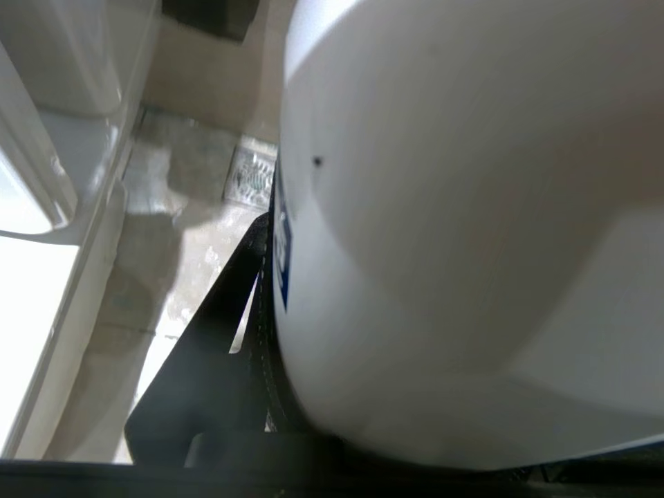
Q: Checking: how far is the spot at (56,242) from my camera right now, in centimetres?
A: ~29.3 cm
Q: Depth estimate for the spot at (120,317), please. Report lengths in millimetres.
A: ~663 mm
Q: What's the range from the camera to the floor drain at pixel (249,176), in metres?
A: ~0.786 m
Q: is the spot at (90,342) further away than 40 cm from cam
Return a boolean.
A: true
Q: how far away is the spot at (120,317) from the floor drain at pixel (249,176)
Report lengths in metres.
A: ~0.313 m
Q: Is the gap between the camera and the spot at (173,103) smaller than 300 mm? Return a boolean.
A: false
